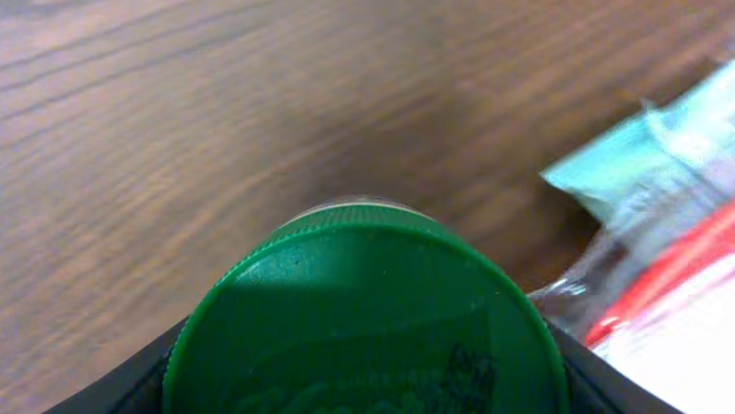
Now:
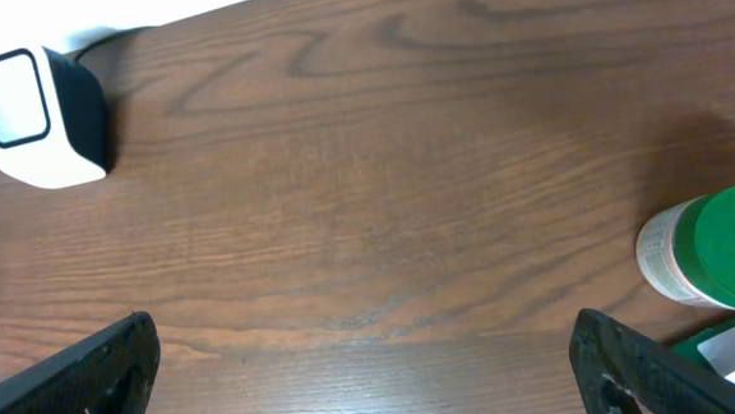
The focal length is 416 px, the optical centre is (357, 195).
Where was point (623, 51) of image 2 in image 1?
[232, 18]
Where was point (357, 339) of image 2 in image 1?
out of view
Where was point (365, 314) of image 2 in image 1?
out of view
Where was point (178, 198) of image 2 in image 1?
out of view
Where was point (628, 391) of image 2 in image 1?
on the gripper
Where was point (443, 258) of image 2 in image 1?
out of view
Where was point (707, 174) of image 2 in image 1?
[388, 172]
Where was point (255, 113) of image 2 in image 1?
out of view
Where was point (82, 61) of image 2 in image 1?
out of view
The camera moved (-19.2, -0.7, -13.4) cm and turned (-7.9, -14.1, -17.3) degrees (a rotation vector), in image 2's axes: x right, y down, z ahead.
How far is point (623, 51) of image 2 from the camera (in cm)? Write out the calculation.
In image 1: (232, 18)
Lens distortion: small
Corrected for the turn = (232, 18) rotated by (7.9, 14.1, 17.3) degrees = (400, -64)
Shift in x = 400 - 623 = -223 px
Pixels from centre = 400 - 357 = 43 px
Depth = (focal length · move right - pixels from centre · move ahead) / shift = (416 · (-19.2) - 43 · (-13.4)) / (-223) = (-7987.2 - (-576.2)) / (-223) = -7411 / (-223) = 33.2 cm
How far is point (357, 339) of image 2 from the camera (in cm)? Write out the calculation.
In image 1: out of view, so can't triangulate
Depth by eye ≈ 33.2 cm
